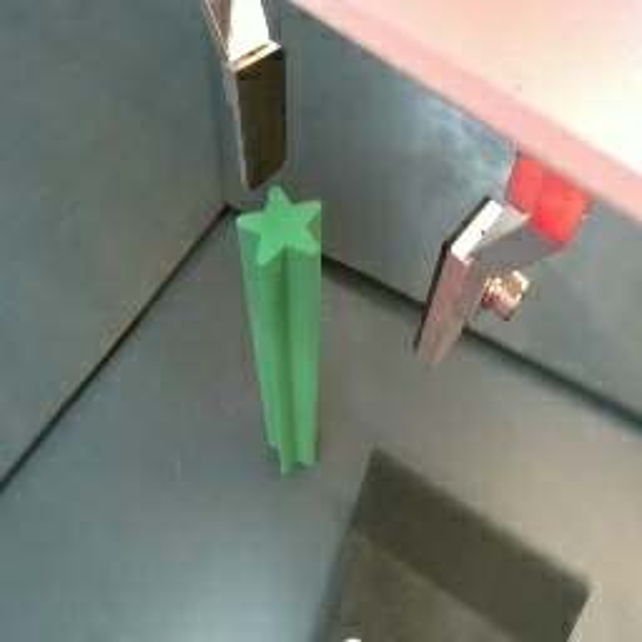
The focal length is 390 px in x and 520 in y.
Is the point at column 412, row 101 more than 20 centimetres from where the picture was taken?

Yes

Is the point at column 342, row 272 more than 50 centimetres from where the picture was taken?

No

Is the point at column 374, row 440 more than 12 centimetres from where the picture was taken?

Yes

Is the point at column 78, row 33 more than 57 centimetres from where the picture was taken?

No

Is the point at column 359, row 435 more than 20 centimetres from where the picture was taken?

Yes

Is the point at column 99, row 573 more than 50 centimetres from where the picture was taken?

No

